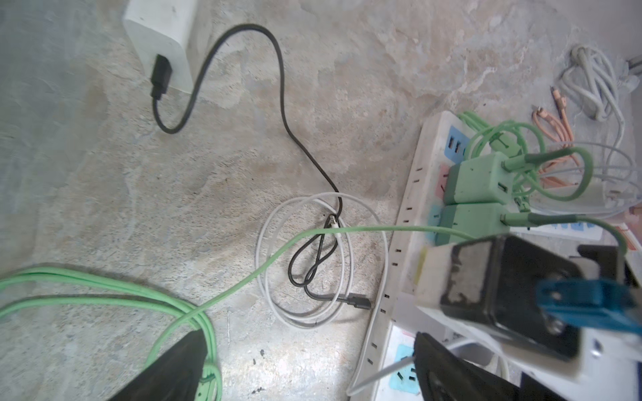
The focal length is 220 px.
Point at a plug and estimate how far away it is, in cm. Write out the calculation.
Pixel: (161, 74)
Endpoints: (154, 98), (166, 58)
Size in the image = sqrt((166 - 154)**2 + (98 - 58)**2) = 42 px
Real size ~ 2.5 cm
Distance = focal length * real size / size in the image = 220 * 2.5 / 42 = 13.1 cm
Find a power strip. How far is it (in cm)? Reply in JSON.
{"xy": [444, 137], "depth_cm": 23.3}
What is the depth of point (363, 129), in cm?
23.4
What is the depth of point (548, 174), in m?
0.335
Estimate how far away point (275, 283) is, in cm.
19.2
